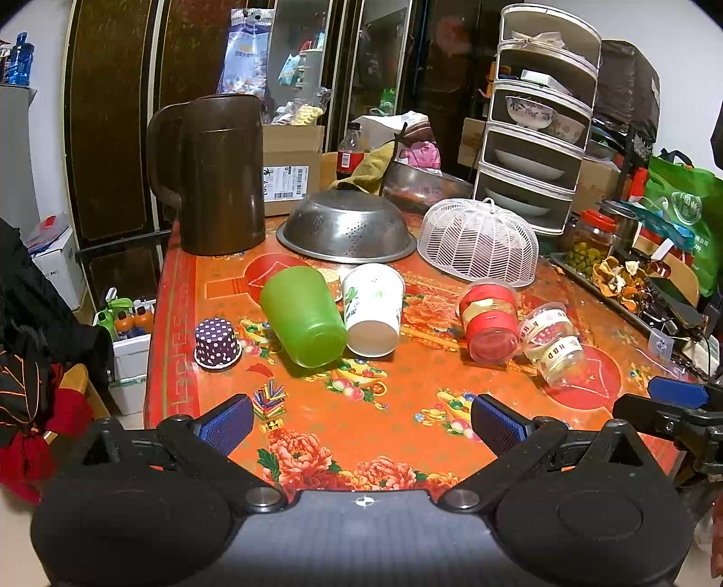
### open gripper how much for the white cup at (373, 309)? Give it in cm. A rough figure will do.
About 6 cm, judging by the image.

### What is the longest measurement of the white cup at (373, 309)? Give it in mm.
It measures roughly 97 mm.

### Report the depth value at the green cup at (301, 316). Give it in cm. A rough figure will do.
Close to 29 cm.

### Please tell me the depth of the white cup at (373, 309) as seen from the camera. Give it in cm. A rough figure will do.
Close to 31 cm.

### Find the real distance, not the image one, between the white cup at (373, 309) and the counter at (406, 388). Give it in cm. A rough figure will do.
Somewhere around 8 cm.

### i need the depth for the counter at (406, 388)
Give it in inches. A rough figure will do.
That's 12 in.

